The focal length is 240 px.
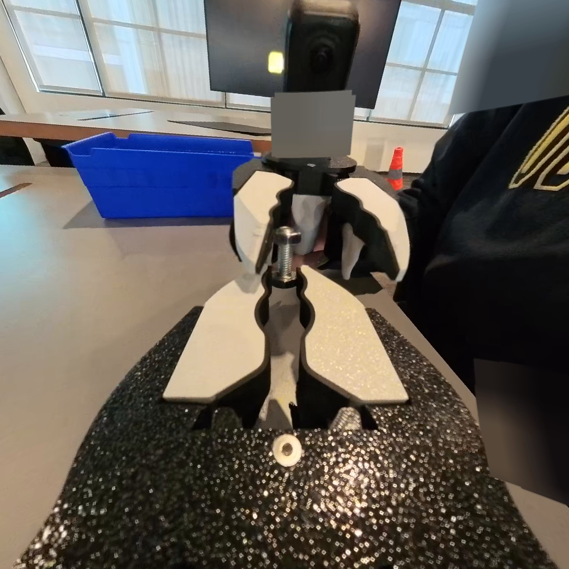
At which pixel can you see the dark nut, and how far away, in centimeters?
[282, 281], 12.2 centimeters

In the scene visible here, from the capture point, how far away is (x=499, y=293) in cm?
19.0

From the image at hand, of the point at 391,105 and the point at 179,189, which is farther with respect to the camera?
the point at 391,105

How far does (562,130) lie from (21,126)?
3.093 feet

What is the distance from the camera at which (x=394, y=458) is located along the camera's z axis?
4.9 cm

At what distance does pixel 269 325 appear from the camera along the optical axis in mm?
232

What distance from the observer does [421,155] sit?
13.002 feet

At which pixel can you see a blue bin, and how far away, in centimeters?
[160,181], 36.7 centimeters

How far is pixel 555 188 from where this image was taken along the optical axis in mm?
175

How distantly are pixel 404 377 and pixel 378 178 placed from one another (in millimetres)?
147

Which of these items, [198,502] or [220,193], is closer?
[198,502]

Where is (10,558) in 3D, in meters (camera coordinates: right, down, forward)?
(-0.121, 0.122, 0.106)

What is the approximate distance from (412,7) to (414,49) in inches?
16.16

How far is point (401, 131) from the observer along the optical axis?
3.741 metres

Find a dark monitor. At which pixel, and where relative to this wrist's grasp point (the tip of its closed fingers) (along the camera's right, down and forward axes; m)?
[246, 46], offset (-0.327, -2.036, 1.907)

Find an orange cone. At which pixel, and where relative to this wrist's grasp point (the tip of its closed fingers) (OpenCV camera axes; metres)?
[395, 169], offset (0.689, -0.704, 1.334)

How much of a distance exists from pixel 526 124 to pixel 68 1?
4568mm

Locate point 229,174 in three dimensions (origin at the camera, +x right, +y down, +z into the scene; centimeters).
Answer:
(-8.8, -17.6, 38.3)

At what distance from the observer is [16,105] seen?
2852 mm

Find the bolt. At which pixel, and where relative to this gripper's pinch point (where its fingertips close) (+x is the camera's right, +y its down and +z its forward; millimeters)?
[284,252], offset (0, -6, -28)

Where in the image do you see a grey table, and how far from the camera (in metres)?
[92,292], 0.248 metres

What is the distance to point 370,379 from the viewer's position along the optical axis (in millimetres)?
68

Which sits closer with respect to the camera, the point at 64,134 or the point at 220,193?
the point at 220,193
